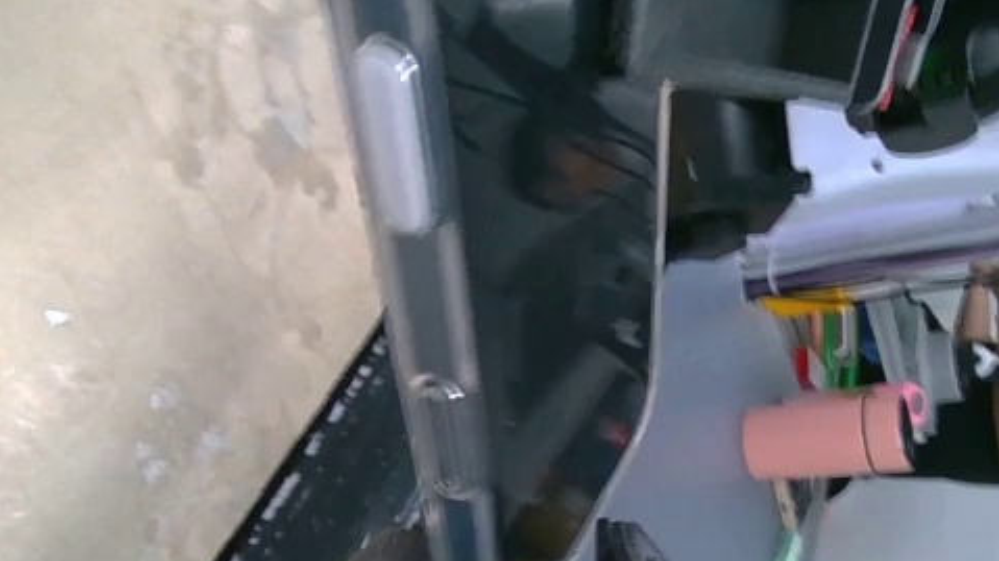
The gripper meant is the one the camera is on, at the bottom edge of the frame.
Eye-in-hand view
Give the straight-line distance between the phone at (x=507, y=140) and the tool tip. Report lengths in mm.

67 mm

